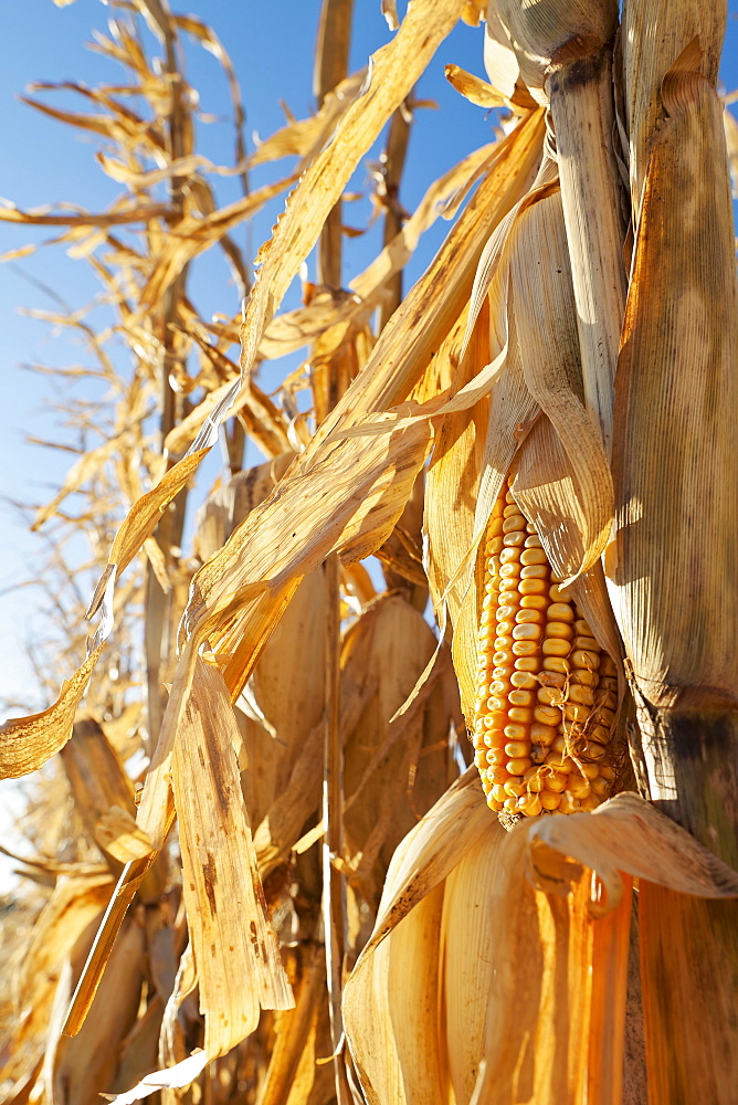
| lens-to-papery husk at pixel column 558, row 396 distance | 41.6 cm |
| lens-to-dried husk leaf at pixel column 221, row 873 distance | 39.7 cm |
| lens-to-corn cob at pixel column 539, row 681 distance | 40.1 cm |
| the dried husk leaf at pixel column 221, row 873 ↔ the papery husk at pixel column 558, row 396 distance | 20.7 cm |
